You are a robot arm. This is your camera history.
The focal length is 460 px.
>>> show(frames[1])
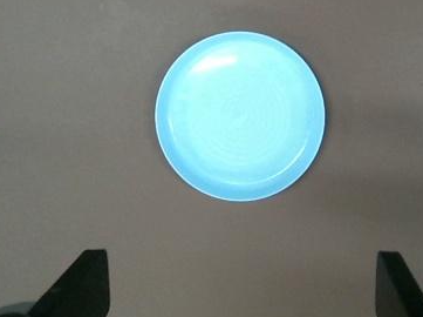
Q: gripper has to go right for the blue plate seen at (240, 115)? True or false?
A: false
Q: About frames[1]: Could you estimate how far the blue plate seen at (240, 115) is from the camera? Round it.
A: 0.51 metres
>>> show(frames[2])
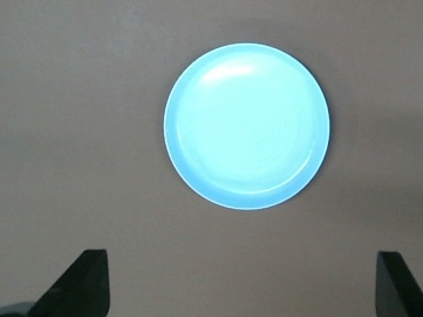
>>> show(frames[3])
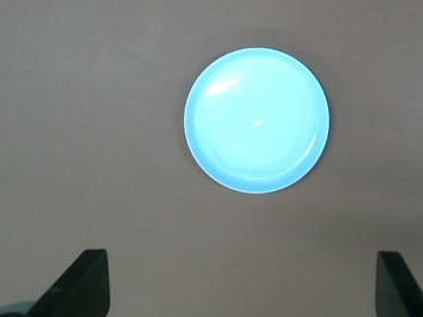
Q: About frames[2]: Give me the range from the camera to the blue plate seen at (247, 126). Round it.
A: 0.52 metres
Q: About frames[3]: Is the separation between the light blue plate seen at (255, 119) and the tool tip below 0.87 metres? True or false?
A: true
